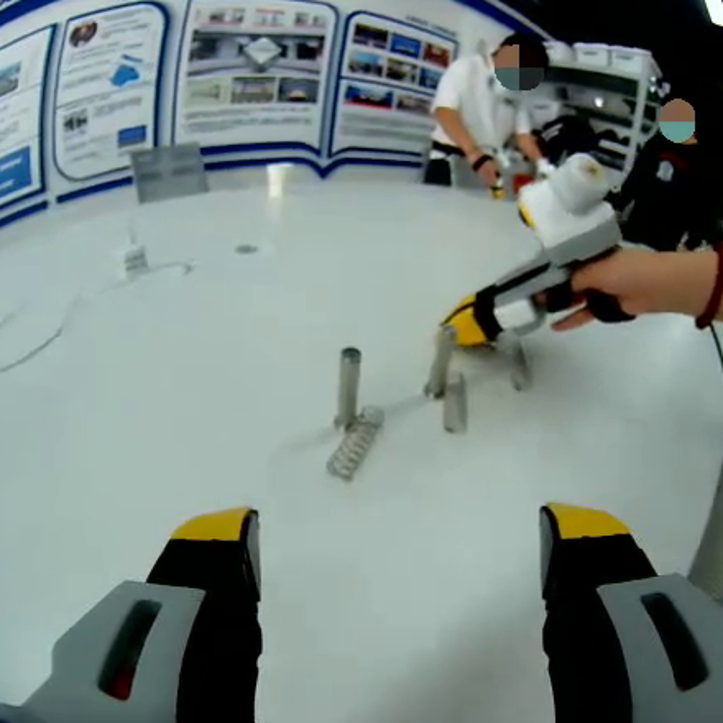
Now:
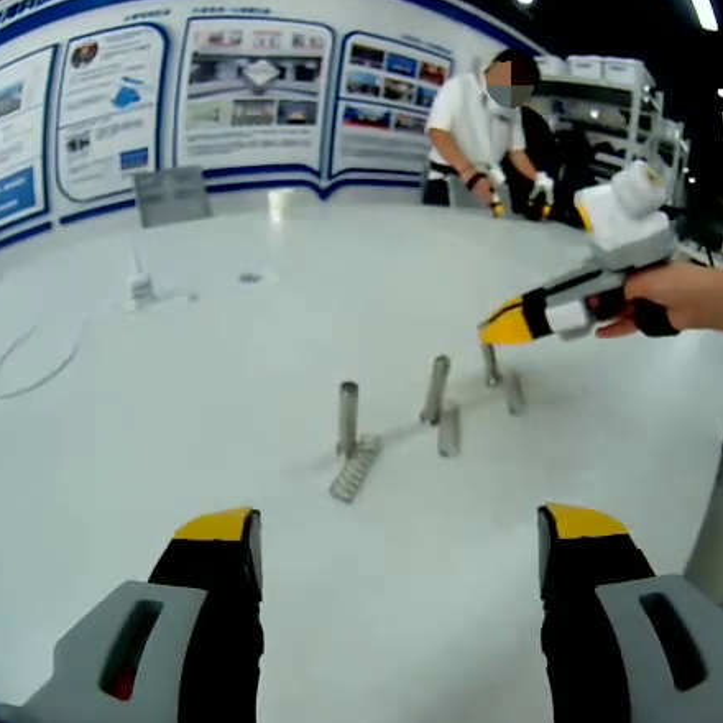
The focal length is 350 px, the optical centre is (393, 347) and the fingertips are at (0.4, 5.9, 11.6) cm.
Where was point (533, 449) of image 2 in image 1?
[538, 429]
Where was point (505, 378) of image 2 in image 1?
[510, 352]
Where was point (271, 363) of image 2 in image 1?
[268, 333]
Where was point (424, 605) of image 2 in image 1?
[428, 593]
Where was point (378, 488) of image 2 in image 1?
[379, 465]
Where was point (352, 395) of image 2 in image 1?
[354, 362]
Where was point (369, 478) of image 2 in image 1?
[370, 453]
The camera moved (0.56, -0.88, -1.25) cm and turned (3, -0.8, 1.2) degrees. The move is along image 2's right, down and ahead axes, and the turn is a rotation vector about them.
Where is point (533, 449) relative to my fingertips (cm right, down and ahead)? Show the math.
Match in image 1: (538, 429)
Lens distortion: significant, but it mostly cancels in the depth
Corrected for the turn = (538, 429) rotated by (-3, 0.8, -1.2) degrees = (548, 446)
Parallax in x = 548 - 533 = 15 px
Pixels from centre = 548 - 393 = 155 px
Depth = (focal length · move right - pixels from centre · move ahead) / parallax = (350 · 0.56 - 155 · (-1.25)) / 15 = (196 - (-193.75)) / 15 = 389.75 / 15 = 26.0 cm
Right of the camera ≈ 11.4 cm
Down from the camera ≈ 8.3 cm
From the fingertips = (right, down, depth) - fingertips = (11.4, 8.3, 26.0) - (0.4, 5.9, 11.6) = (11.0, 2.4, 14.4) cm
Between the fingers? no
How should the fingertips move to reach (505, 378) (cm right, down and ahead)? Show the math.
Match in image 1: (510, 352)
Lens distortion: small
Corrected for the turn = (510, 352) rotated by (-3, 0.8, -1.2) degrees = (516, 368)
Parallax in x = 516 - 505 = 11 px
Pixels from centre = 516 - 393 = 123 px
Depth = (focal length · move right - pixels from centre · move ahead) / parallax = (350 · 0.56 - 123 · (-1.25)) / 11 = (196 - (-153.75)) / 11 = 349.75 / 11 = 31.8 cm
Right of the camera ≈ 10.6 cm
Down from the camera ≈ 2.9 cm
From the fingertips = (right, down, depth) - fingertips = (10.6, 2.9, 31.8) - (0.4, 5.9, 11.6) = (10.2, -3.0, 20.2) cm
Between the fingers? no
